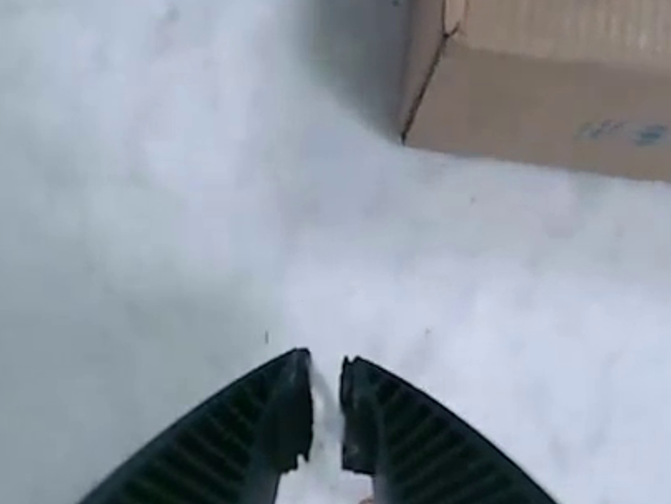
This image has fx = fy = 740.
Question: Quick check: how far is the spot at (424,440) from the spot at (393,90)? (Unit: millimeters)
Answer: 88 mm

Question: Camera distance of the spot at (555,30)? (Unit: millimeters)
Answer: 174 mm

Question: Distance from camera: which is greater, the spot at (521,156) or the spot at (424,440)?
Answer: the spot at (521,156)

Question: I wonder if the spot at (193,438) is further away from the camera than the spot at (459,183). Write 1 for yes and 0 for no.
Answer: 0

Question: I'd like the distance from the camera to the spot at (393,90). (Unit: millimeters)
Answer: 172 mm

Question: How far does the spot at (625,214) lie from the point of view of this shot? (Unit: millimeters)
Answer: 166 mm

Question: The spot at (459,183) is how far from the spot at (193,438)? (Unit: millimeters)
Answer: 87 mm

